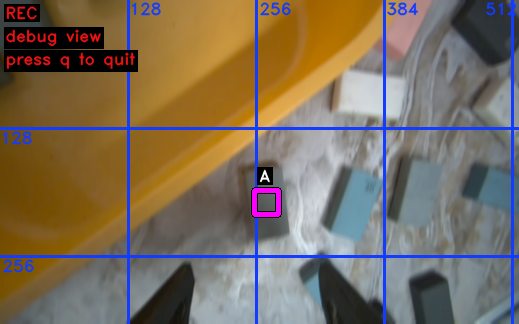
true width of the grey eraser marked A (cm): 2.4
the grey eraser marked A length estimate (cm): 4.3
